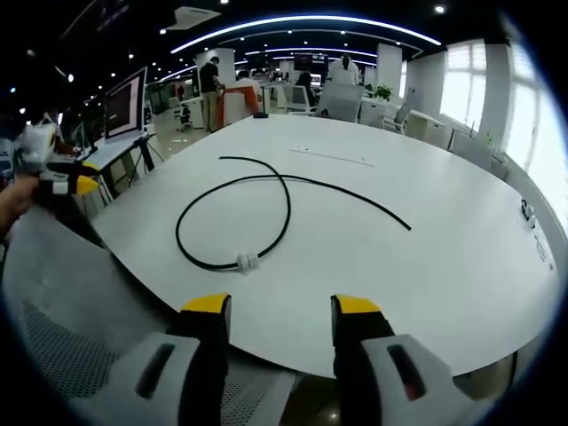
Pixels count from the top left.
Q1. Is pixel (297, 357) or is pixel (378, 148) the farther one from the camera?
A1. pixel (378, 148)

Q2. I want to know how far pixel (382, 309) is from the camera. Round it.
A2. 0.22 metres

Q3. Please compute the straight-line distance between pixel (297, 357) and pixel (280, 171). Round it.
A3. 0.44 metres

